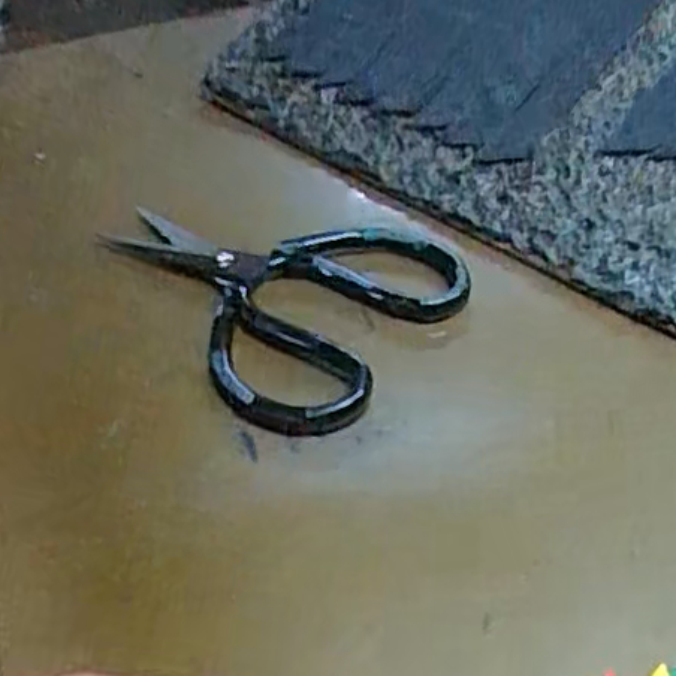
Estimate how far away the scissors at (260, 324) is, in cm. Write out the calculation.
Edge pixels: (103, 243), (469, 271)
True size across the line of sight ~ 17.6 cm
Size in pixels = sqrt((469 - 103)**2 + (271 - 243)**2) = 367 px
Focal length ~ 940 px
Depth = focal length * true size / size in pixels = 940 * 17.6 / 367 = 45.1 cm
